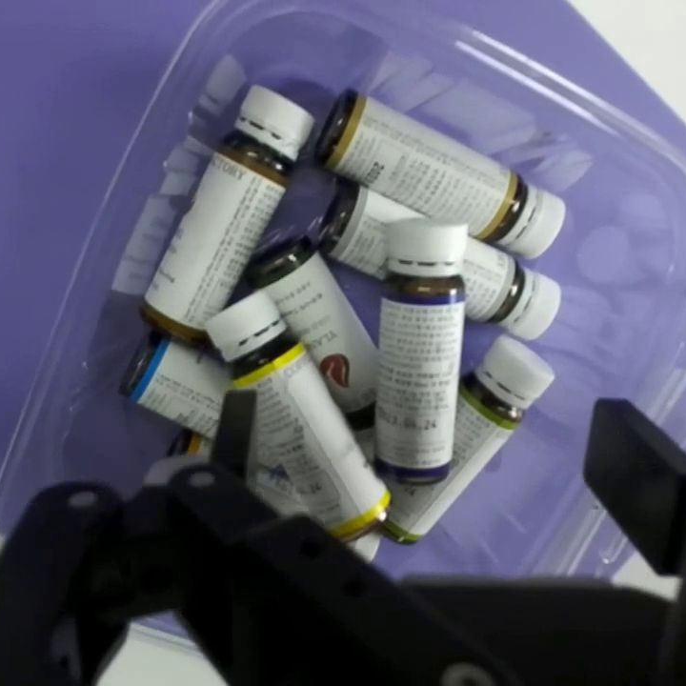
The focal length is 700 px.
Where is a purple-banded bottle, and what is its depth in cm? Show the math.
Location: (417, 380)
Opposite edges: (410, 485), (429, 219)
Span in the image = √((429 − 410)² + (485 − 219)²) = 267 px
Real span ≈ 8.2 cm
Distance from the camera = focal length × real span ÷ span in the image = 700 × 8.2 ÷ 267 = 21.5 cm
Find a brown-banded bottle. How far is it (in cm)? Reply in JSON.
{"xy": [219, 238], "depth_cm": 20.5}
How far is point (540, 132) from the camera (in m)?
0.232
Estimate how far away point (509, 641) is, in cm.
8.6
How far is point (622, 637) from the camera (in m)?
0.087
